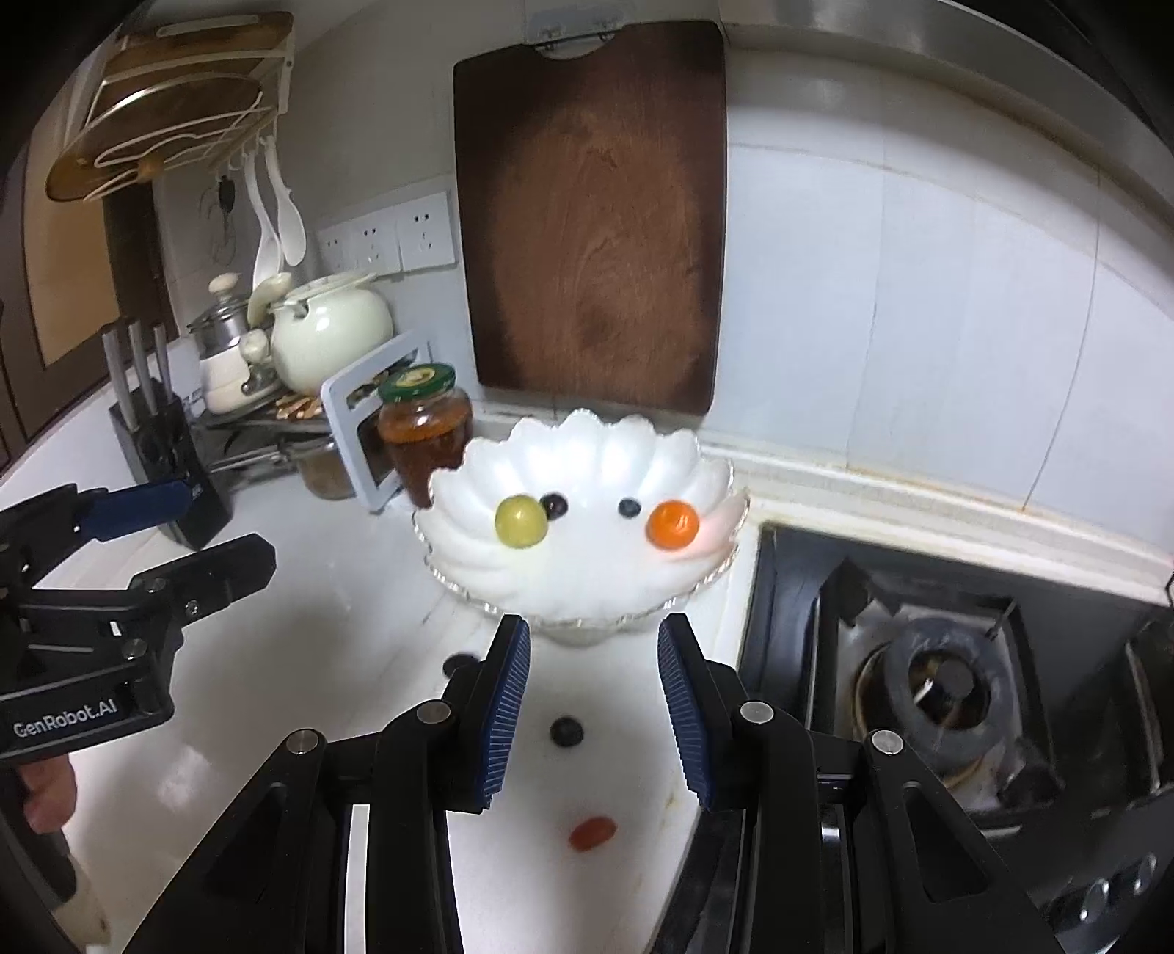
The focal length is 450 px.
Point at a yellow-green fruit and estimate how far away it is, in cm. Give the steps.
Location: (519, 518)
Opposite edges: (513, 496), (528, 547)
Span in the image = sqrt((528 - 513)^2 + (547 - 496)^2) = 53 px
Real span ≈ 4.7 cm
Distance = focal length * real span / span in the image = 450 * 4.7 / 53 = 39.9 cm
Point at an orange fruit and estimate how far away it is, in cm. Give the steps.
Location: (670, 528)
Opposite edges: (646, 524), (699, 524)
Span in the image = 699 - 646 = 53 px
Real span ≈ 4.7 cm
Distance = focal length * real span / span in the image = 450 * 4.7 / 53 = 39.9 cm
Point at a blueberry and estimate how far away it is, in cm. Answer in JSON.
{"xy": [556, 505], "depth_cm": 43.3}
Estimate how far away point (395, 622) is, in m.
0.36
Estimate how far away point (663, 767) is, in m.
0.25
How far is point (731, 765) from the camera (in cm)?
6.7
